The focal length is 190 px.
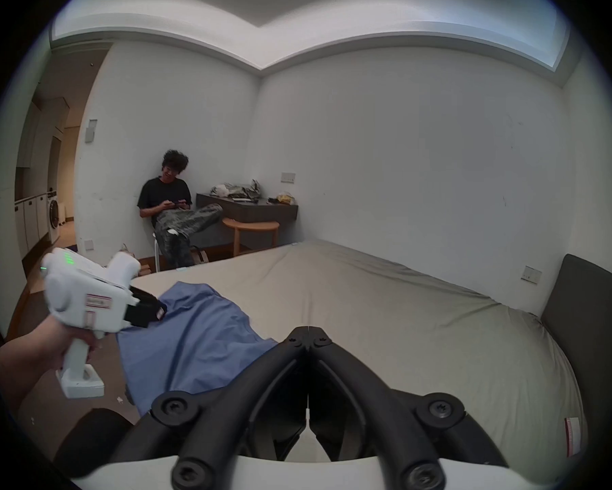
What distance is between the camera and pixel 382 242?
1.348 metres

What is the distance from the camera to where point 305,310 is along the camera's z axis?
0.670 metres

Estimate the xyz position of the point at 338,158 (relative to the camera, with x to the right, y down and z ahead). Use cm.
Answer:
(26.1, -70.5, 145.7)

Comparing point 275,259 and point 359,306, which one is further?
point 275,259

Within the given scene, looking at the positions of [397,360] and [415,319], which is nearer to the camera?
[397,360]

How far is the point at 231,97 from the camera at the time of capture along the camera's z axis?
66.39 inches

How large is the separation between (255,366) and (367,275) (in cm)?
105.0

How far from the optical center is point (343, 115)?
135.7 cm

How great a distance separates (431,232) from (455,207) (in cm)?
23.9

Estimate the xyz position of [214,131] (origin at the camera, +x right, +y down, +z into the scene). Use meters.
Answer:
(-0.999, -1.235, 1.721)

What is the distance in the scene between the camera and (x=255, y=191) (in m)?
1.877

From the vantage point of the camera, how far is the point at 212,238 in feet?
6.986

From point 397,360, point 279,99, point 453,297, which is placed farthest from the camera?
point 279,99

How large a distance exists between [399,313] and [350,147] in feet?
4.098

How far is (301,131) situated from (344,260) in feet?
4.179

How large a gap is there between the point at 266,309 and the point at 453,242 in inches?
47.42

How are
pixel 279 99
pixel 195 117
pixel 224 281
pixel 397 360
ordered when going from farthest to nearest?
1. pixel 279 99
2. pixel 195 117
3. pixel 224 281
4. pixel 397 360

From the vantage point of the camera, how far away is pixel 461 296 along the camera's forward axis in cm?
88.5

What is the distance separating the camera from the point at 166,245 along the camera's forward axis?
0.997 meters

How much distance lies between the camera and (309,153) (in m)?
1.612

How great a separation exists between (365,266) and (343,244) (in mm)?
418

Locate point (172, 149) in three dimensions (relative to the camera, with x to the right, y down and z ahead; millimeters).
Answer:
(-1314, -939, 1447)

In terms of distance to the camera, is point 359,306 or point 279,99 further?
point 279,99
